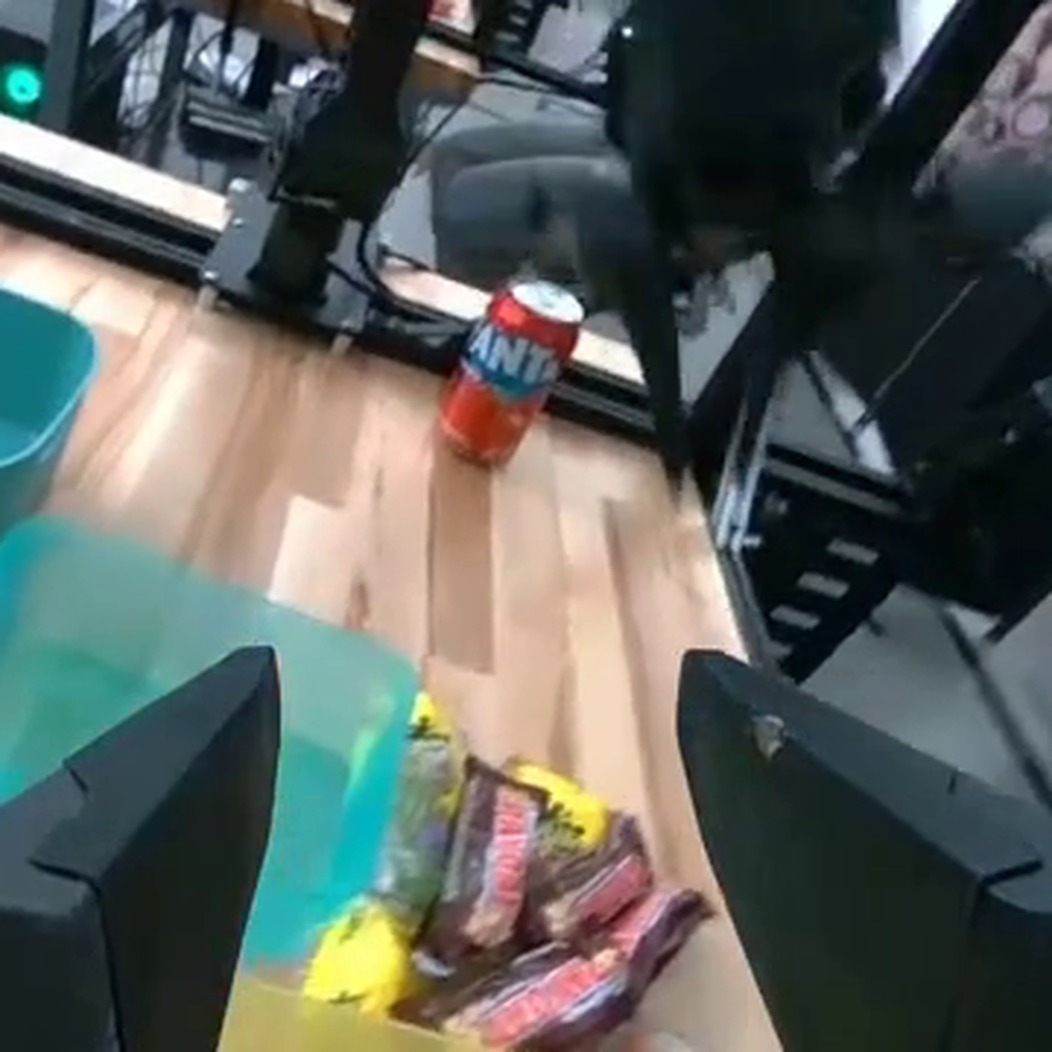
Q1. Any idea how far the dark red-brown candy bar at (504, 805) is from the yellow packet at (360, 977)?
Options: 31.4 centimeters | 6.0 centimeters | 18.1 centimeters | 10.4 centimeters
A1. 10.4 centimeters

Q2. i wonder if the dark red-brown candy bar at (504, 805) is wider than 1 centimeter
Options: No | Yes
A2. Yes

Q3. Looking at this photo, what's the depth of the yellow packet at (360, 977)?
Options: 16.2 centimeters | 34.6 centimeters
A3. 34.6 centimeters

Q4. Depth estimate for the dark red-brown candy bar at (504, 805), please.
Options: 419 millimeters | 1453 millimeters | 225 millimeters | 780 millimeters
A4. 419 millimeters

